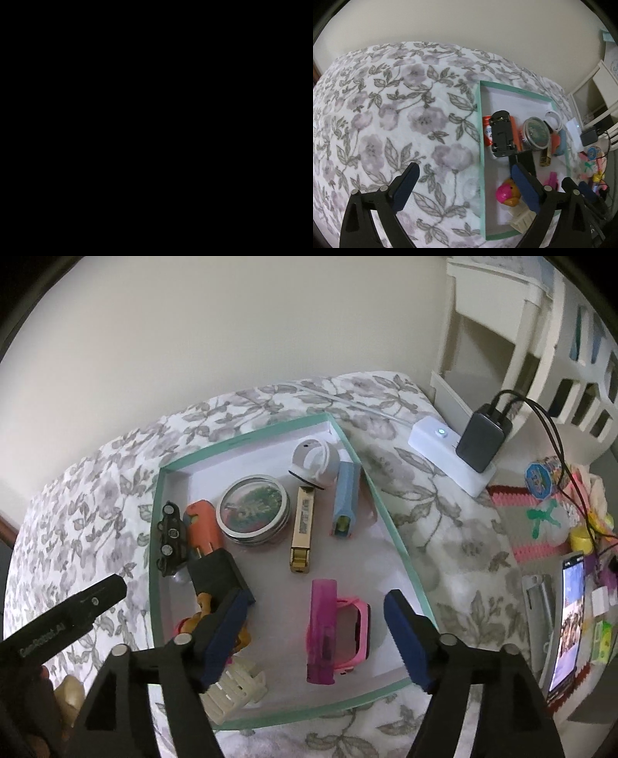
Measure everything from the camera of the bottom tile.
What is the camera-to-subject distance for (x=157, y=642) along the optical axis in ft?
0.529

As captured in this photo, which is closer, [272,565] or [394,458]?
[272,565]

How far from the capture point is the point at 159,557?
18.2cm

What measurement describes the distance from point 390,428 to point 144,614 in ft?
1.254

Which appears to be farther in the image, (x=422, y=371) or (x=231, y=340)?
(x=422, y=371)

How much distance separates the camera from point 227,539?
0.228m

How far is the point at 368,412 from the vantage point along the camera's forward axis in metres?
0.311

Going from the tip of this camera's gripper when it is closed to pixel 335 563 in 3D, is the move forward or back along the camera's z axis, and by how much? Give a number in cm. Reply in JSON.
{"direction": "forward", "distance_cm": 8.1}

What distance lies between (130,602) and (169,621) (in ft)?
0.239

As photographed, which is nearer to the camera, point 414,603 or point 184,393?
point 414,603

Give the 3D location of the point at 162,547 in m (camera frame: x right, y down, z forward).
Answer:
(-0.130, 0.016, 0.177)

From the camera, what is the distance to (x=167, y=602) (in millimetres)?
199

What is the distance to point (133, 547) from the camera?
240 millimetres

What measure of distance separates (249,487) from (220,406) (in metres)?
0.236

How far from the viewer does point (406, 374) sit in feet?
1.275

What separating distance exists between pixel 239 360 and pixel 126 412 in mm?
283

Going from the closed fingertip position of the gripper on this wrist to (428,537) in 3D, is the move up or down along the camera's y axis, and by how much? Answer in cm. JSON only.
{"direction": "up", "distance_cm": 2.7}

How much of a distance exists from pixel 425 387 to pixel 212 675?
57.3 centimetres

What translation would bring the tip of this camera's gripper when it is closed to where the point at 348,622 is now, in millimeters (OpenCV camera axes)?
(28, 42, 56)

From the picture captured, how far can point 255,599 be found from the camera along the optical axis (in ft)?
0.660

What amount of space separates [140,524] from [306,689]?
278 millimetres

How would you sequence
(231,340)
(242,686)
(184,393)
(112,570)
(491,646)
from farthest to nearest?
(184,393) → (231,340) → (112,570) → (491,646) → (242,686)

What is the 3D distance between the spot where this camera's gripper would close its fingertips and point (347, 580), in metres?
0.079

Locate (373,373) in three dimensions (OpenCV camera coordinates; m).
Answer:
(0.113, -0.287, 0.366)

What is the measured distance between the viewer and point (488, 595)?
0.595ft

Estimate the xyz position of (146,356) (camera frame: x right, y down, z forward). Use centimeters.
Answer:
(-31.3, -32.2, 27.2)

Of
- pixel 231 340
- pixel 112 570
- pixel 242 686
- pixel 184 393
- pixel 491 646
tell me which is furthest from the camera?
pixel 184 393
